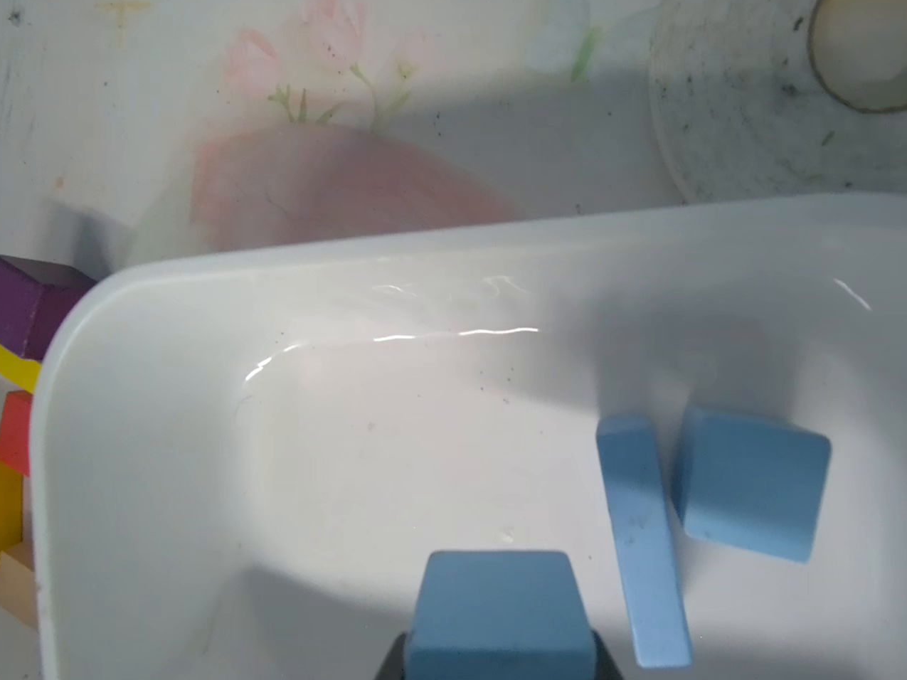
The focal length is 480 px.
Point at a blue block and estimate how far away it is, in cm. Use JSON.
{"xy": [629, 460], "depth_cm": 12.7}
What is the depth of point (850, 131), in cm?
13.4
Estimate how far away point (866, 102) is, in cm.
13.6
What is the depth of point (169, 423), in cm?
16.0
